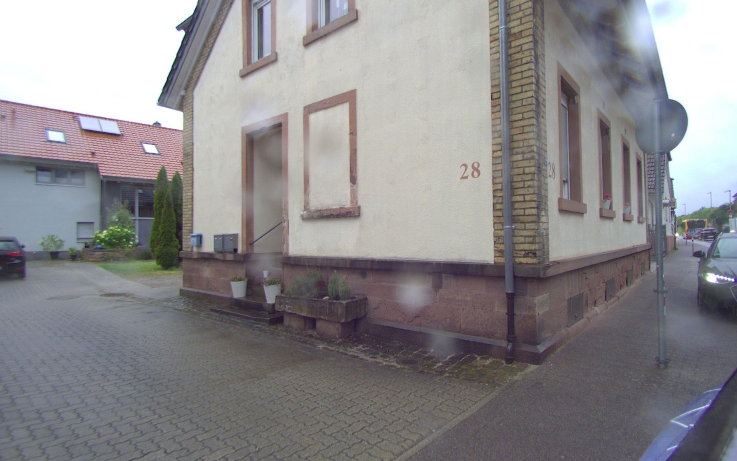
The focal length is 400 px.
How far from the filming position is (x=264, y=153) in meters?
9.19

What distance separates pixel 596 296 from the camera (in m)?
6.98

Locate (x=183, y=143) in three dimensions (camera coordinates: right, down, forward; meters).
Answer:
(-5.00, -2.27, 10.65)

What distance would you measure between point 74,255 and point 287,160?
19.7 metres

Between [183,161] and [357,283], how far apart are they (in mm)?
6788

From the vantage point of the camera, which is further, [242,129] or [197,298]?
[197,298]

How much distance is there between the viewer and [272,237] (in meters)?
9.28

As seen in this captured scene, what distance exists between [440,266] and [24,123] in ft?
100

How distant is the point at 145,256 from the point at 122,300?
522 inches

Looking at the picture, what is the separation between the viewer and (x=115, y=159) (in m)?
25.7

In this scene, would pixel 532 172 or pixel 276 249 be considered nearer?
pixel 532 172

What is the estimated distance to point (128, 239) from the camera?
2227 cm

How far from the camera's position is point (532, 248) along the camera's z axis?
4695 millimetres

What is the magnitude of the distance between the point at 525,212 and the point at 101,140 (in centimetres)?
3056

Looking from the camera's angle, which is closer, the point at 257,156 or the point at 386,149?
the point at 386,149

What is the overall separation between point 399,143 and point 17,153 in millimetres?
25987

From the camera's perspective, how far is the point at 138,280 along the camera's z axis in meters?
14.0

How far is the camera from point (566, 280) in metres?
5.56

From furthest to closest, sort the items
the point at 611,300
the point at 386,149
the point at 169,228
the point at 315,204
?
the point at 169,228 → the point at 611,300 → the point at 315,204 → the point at 386,149

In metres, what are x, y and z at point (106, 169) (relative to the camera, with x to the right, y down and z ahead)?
(-16.23, -3.65, 24.41)

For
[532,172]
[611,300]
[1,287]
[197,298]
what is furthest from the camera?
[1,287]

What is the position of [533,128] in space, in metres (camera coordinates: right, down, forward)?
(1.95, -1.16, 4.71)

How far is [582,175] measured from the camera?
6570mm
